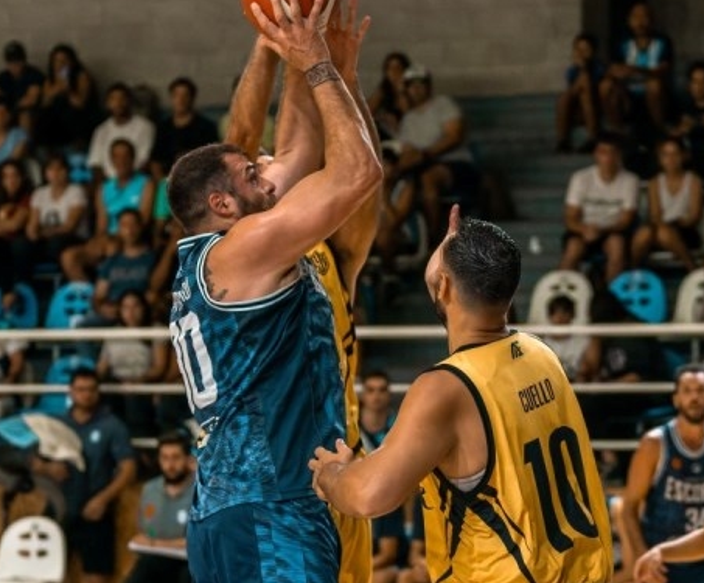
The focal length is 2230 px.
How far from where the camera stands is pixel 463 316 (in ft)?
16.0

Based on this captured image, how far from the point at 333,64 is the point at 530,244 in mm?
9795

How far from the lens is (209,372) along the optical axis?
17.2 ft

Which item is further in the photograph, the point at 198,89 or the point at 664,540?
the point at 198,89

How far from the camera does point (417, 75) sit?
1553 centimetres

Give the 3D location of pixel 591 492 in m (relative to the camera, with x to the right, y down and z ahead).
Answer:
(0.52, 0.44, 4.87)

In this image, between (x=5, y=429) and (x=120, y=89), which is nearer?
(x=5, y=429)

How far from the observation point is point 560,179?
1562cm

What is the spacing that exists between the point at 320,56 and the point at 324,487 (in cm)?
101

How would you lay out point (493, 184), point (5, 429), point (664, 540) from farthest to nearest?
point (493, 184) > point (5, 429) > point (664, 540)

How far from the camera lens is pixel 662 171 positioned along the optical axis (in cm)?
1409

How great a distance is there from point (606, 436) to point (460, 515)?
8.68m

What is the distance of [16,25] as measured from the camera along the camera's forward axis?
18.0m

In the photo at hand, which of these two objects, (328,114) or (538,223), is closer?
(328,114)

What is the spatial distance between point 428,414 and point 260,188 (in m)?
0.85

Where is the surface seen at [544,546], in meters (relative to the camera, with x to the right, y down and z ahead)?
(0.41, 0.55, 4.75)

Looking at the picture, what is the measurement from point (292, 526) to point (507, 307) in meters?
0.73

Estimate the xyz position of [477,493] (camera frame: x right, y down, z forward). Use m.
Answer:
(0.27, 0.43, 4.76)

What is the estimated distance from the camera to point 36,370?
1533 centimetres

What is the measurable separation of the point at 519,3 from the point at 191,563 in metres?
11.7

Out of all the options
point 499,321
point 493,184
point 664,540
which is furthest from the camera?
point 493,184

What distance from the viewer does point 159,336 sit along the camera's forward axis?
13208mm

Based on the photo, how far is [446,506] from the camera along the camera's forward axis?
15.8 ft
